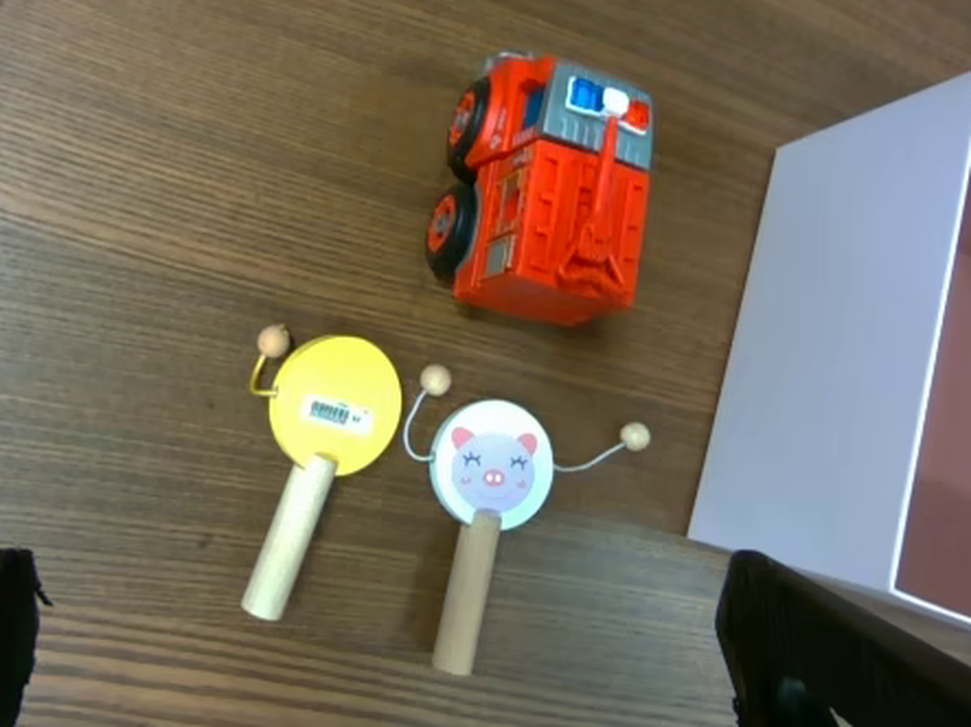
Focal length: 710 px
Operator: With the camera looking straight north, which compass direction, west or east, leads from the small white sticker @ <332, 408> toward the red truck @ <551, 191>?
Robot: east
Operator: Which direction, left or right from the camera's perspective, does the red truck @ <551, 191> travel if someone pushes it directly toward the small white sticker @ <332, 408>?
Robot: left
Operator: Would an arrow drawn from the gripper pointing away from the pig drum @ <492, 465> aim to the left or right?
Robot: left
